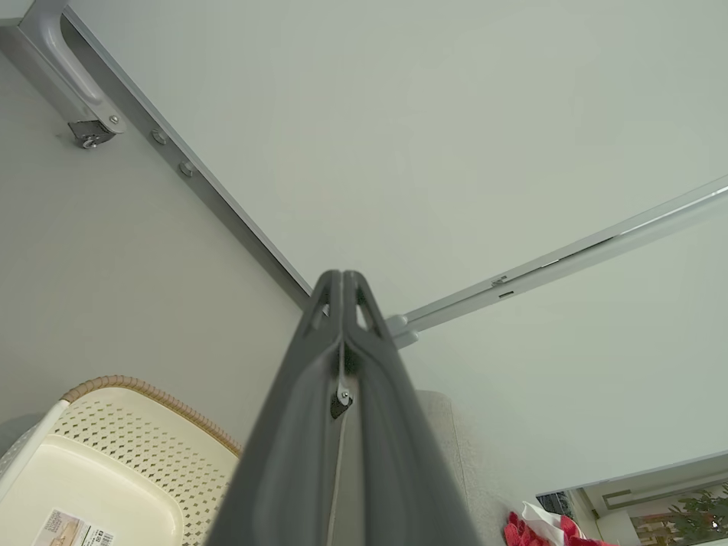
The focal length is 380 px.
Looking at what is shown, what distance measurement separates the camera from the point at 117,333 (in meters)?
0.542

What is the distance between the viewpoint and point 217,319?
0.730 m

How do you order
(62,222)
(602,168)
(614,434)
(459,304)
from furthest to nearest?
(614,434) → (459,304) → (602,168) → (62,222)

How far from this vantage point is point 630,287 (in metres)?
0.902

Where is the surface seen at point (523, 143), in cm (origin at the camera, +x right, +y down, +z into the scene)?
(29.9, -24.3, 71.9)

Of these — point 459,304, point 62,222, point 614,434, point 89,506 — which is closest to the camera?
point 89,506

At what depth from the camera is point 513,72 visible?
0.648 m

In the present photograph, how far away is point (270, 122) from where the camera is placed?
708 mm

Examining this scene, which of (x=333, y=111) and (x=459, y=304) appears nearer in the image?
(x=333, y=111)

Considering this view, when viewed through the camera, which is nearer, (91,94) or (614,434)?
(91,94)

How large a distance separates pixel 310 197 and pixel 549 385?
0.853 meters

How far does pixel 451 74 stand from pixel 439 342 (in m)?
0.659

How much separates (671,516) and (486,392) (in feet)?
12.419

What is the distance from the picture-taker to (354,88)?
670 mm

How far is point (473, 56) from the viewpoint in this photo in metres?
0.634

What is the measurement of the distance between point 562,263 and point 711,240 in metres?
0.297

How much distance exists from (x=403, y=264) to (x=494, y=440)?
753 millimetres

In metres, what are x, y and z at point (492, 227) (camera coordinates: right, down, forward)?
(0.274, -0.098, 0.824)

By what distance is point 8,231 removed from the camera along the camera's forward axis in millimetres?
460

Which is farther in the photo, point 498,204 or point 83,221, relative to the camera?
point 498,204

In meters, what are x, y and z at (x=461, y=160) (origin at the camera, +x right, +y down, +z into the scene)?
(0.189, -0.219, 0.741)

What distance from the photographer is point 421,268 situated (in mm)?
895

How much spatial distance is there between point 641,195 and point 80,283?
1.018 m
